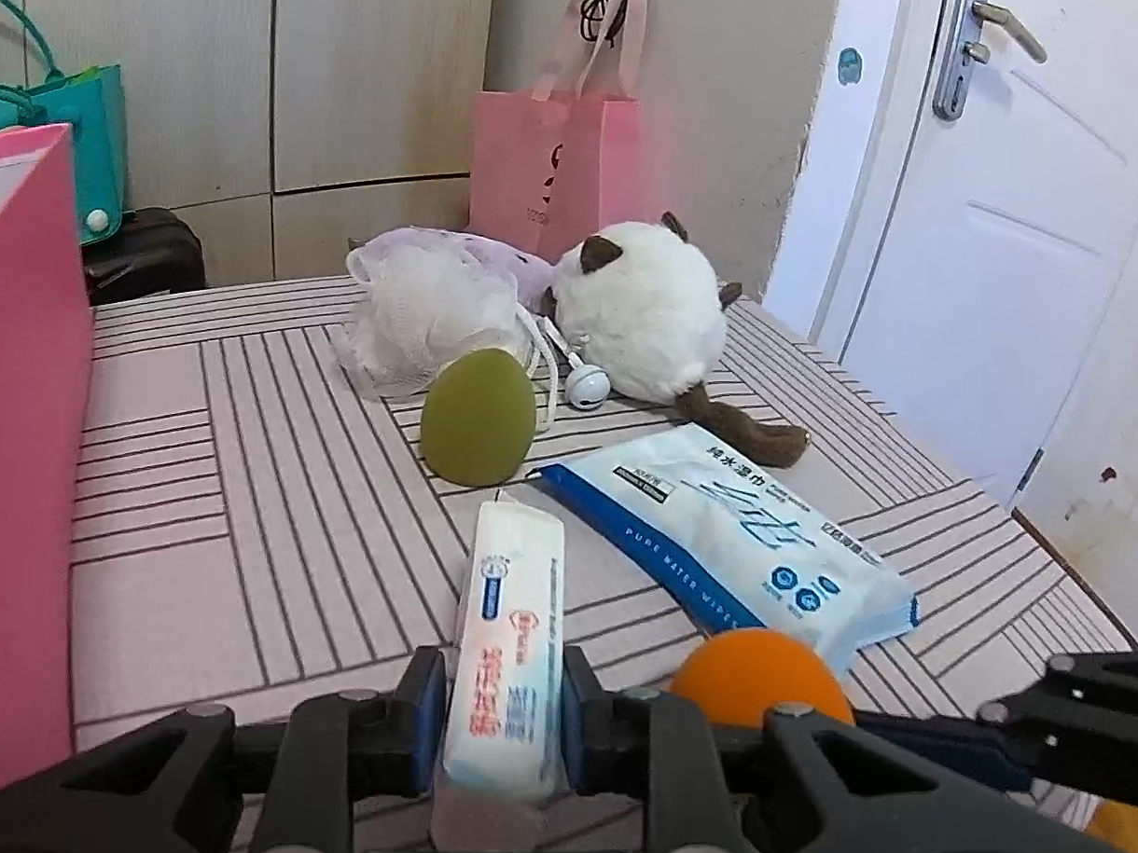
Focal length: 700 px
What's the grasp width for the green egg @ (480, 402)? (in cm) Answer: Approx. 3.8 centimetres.
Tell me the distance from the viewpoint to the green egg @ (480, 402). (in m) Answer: Approx. 0.228 metres.
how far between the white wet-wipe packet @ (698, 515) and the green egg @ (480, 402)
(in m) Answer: Approx. 0.079 metres.
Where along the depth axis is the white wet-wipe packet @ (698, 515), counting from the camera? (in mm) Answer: Approx. 211 millimetres.
